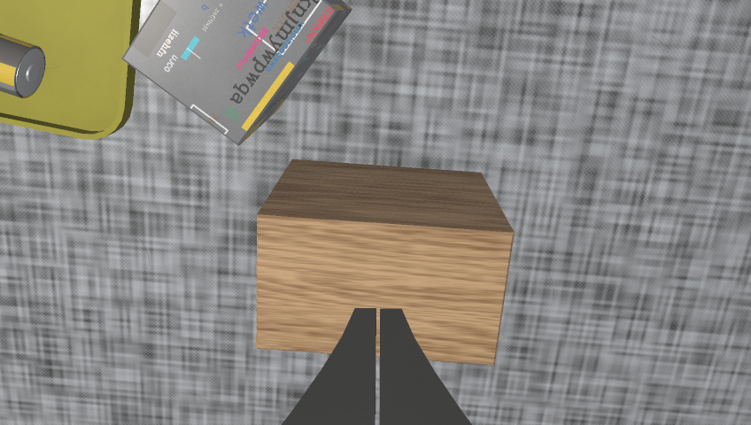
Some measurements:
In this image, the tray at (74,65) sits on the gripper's left.
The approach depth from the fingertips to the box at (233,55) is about 10.3 centimeters.
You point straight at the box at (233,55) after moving 5.2 centimeters to the left and 5.1 centimeters up.
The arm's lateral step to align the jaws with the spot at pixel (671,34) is 14.1 centimeters to the right.
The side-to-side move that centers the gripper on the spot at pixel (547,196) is 8.9 centimeters to the right.
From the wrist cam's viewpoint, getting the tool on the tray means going up.
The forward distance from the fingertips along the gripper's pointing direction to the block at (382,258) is 9.8 centimeters.
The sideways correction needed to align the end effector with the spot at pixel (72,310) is 17.6 centimeters to the left.
